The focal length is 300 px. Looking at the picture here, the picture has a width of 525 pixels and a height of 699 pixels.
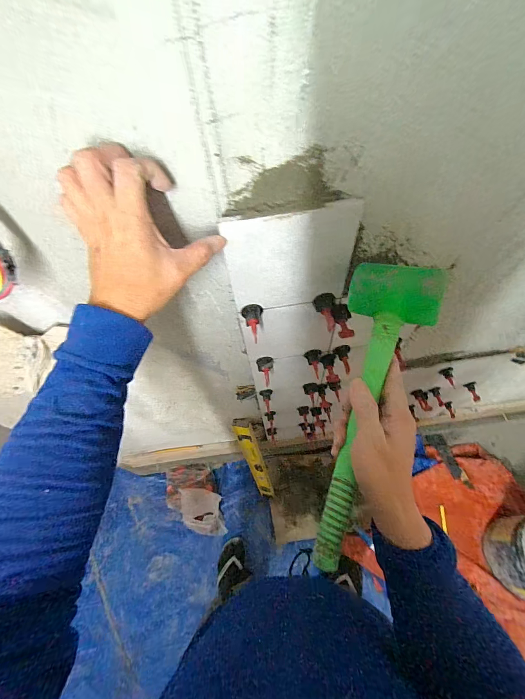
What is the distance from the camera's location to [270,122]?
250 mm

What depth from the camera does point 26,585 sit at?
225mm

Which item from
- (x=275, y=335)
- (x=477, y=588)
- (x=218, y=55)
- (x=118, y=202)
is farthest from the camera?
(x=477, y=588)

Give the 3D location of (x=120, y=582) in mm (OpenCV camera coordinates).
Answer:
(-567, 933, 1204)

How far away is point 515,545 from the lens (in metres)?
1.020

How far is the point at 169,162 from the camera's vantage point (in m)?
0.269

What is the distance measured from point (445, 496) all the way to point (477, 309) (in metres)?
1.103

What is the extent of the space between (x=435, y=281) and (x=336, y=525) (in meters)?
0.281

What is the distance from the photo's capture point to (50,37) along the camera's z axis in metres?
0.197

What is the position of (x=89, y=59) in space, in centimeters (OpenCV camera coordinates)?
(-11.9, -20.0, 20.7)

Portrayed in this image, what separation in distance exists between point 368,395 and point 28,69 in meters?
0.381

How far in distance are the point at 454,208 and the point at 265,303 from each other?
0.254 m

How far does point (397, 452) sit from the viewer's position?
0.969 feet

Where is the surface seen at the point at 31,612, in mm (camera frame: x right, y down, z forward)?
(-174, 198, 226)

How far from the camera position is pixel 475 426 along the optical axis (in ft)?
4.825

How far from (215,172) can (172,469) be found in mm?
1280

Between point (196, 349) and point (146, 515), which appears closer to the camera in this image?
point (196, 349)

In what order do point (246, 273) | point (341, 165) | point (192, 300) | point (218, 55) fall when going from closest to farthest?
point (218, 55), point (341, 165), point (246, 273), point (192, 300)

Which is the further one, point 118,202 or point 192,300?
point 192,300

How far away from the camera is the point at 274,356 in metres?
0.552

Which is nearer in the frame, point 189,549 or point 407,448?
point 407,448

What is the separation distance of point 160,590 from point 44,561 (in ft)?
4.166

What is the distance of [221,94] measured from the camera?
0.229 m
